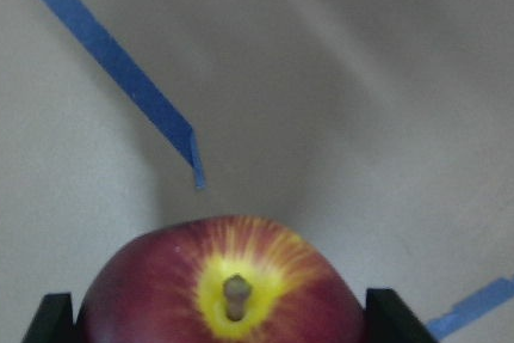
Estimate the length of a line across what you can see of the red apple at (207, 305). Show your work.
Physical size ≈ 7.1 cm
Edges: (81, 305), (360, 305)
Size in the image = 360 - 81 = 279 px
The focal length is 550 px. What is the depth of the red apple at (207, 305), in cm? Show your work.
Distance = focal length × physical size / size in the image = 550 × 7.1 / 279 = 14.0 cm
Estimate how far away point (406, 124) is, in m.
0.217
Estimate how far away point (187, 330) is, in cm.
12.8
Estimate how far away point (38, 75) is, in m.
0.216
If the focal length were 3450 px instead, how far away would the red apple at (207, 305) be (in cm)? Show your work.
Distance = focal length × physical size / size in the image = 3450 × 7.1 / 279 = 87.8 cm
